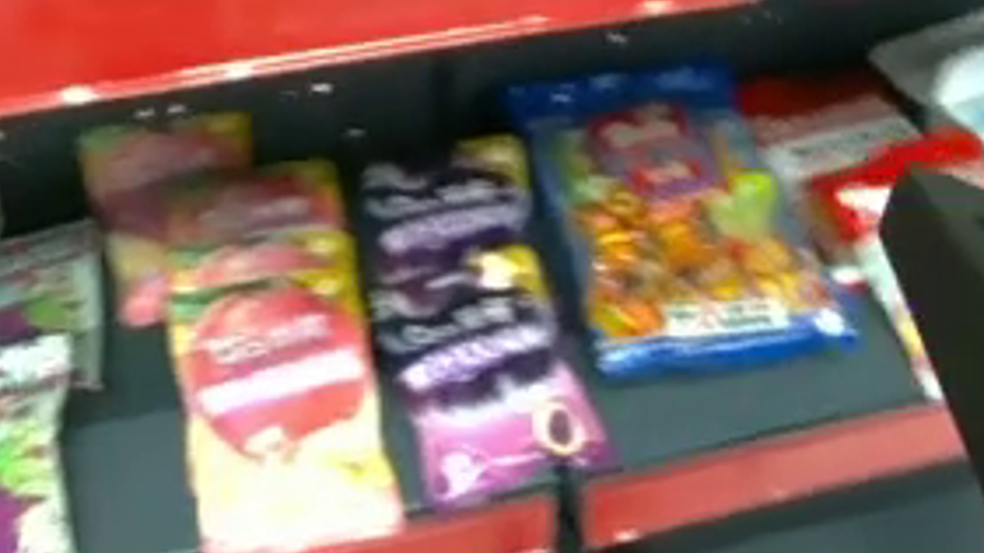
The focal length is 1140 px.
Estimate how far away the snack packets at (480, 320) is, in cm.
70.7
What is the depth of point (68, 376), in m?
0.66
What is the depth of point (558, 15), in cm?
34.3
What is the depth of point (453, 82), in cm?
79.0
